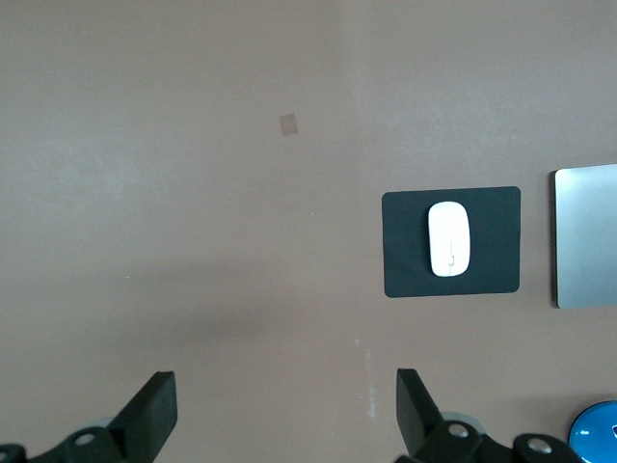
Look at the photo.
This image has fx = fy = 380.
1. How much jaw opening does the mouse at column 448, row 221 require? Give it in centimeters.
Approximately 5.9 centimeters.
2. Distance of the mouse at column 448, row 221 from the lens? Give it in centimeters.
Approximately 54.7 centimeters.
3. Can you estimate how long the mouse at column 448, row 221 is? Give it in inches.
Approximately 4.4 inches.
